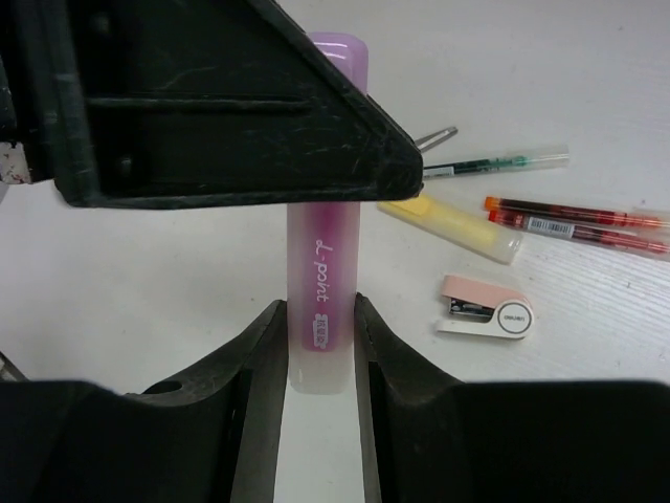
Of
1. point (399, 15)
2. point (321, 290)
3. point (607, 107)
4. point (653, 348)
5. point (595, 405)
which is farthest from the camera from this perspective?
point (399, 15)

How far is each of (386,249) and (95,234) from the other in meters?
0.362

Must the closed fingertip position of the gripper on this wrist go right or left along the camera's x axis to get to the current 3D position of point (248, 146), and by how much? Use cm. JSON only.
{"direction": "left", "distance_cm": 1.7}

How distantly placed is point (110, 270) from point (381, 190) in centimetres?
45.0

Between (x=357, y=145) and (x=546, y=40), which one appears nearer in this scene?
(x=357, y=145)

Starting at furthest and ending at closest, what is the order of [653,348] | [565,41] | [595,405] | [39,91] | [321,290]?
1. [565,41]
2. [653,348]
3. [321,290]
4. [39,91]
5. [595,405]

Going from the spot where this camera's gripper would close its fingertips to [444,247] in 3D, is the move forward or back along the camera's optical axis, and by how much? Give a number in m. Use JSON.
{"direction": "forward", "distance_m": 0.178}

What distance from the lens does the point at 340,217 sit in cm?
12.8

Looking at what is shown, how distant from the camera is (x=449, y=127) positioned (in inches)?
13.63

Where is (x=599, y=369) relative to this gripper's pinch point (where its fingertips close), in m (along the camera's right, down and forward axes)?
(0.179, 0.057, 0.121)

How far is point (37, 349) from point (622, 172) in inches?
24.36

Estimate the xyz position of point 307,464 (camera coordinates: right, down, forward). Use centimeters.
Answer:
(-2.4, 17.0, 33.3)

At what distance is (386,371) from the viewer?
0.081 metres

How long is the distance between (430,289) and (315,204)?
0.217 meters

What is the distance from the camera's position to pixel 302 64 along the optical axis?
0.331ft

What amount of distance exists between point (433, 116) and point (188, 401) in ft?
1.127

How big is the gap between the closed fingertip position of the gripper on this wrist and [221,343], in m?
0.270

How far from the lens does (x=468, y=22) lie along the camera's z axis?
361 millimetres

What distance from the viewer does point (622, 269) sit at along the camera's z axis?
0.277 meters

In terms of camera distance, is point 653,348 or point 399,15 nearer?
point 653,348

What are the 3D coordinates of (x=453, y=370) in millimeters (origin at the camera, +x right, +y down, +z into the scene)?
(86, 86, 305)

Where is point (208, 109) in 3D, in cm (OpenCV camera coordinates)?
(-3.1, -3.5, 10.1)

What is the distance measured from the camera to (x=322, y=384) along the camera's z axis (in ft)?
0.495

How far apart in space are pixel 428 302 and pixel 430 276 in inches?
0.82

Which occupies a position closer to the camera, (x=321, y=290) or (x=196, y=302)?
(x=321, y=290)

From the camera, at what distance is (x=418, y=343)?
32.0 cm

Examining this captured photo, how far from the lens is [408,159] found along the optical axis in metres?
0.110
